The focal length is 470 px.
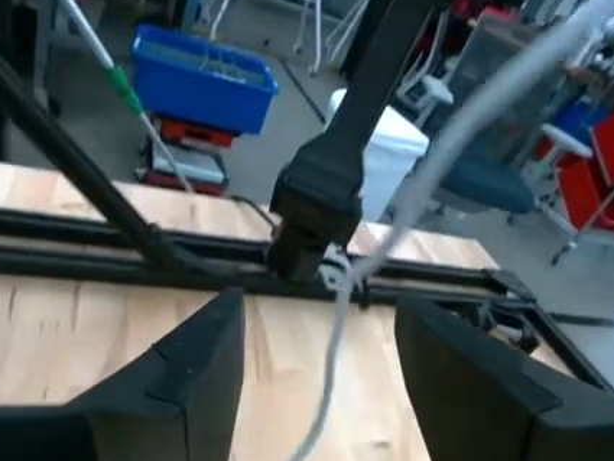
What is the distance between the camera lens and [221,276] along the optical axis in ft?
1.554

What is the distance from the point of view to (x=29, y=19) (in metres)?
2.032

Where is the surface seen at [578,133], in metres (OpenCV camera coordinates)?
(1.652, -0.591, 2.939)

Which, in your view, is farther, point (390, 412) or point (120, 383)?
point (390, 412)

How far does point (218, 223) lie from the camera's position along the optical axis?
58.0 centimetres

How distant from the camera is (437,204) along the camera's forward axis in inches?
88.56

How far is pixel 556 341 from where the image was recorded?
0.624 meters

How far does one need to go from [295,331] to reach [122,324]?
16.9 cm

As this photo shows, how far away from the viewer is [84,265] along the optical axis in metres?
0.420

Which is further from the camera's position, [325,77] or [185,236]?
[325,77]

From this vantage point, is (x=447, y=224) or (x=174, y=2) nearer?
(x=447, y=224)

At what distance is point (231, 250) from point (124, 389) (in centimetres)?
45.8

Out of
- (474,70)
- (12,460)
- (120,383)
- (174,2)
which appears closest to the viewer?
(12,460)

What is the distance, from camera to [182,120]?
181.1cm

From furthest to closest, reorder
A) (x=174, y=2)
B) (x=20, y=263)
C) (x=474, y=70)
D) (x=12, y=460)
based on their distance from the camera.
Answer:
(x=174, y=2) → (x=474, y=70) → (x=20, y=263) → (x=12, y=460)

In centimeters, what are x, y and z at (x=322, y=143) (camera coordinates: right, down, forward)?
(1.4, -8.2, 44.6)

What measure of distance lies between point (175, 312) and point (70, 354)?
10.2cm

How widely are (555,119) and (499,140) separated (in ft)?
3.640

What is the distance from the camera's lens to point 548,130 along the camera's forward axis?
2.073m

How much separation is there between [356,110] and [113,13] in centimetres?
263.4

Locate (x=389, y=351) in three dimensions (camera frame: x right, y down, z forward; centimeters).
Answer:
(8.7, 13.0, 50.6)

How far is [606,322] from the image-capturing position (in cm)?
247.4

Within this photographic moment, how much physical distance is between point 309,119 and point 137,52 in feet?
5.876
